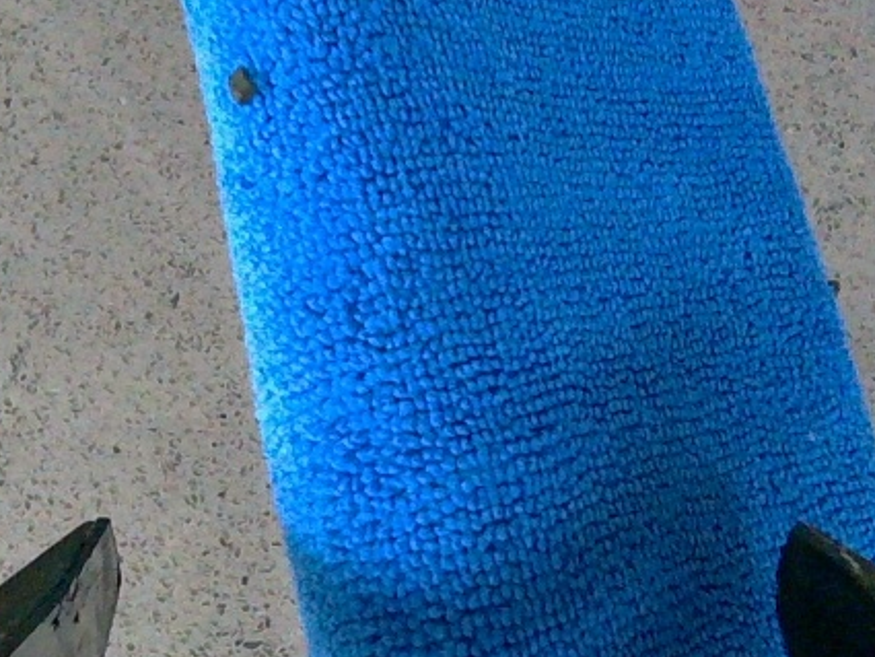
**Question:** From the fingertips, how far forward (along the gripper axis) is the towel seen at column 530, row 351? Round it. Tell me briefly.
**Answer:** The towel seen at column 530, row 351: 1 cm.

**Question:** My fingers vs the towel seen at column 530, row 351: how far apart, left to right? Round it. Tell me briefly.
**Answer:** 1 cm to the right to line up with the towel seen at column 530, row 351.

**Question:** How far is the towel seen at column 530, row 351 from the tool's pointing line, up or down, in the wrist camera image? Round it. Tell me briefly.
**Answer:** Looks like 2 cm up.

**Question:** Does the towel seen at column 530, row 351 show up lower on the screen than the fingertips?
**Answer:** No.

